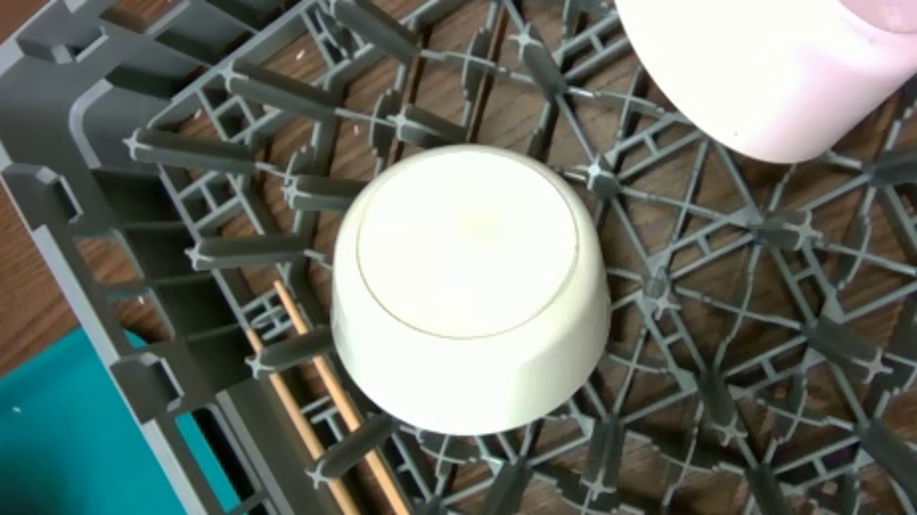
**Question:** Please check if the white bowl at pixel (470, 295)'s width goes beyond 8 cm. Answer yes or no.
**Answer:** Yes

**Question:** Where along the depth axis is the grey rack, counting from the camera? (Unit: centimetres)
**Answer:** About 29.2 cm

